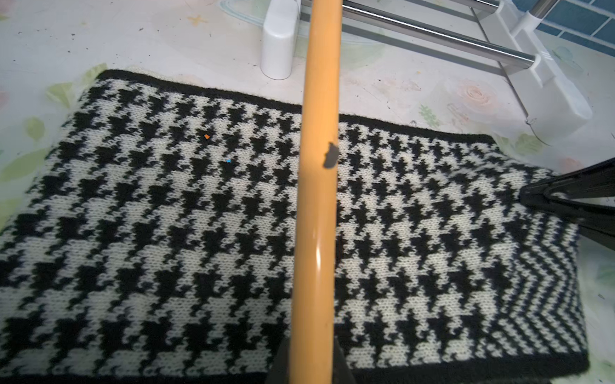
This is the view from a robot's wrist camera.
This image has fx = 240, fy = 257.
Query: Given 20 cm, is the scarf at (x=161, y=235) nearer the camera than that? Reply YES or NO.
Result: YES
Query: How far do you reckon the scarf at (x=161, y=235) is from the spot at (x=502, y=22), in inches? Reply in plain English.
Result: Straight-line distance, the scarf at (x=161, y=235) to the spot at (x=502, y=22): 21.3 in.
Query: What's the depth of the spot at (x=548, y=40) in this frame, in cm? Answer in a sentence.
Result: The spot at (x=548, y=40) sits 45.7 cm from the camera.
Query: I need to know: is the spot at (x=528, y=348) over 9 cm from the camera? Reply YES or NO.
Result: YES
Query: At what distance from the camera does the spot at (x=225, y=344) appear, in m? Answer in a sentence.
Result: Relative to the camera, the spot at (x=225, y=344) sits at a depth of 0.131 m.
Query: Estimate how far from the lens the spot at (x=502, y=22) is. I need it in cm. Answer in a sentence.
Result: The spot at (x=502, y=22) lies at roughly 38.5 cm from the camera.
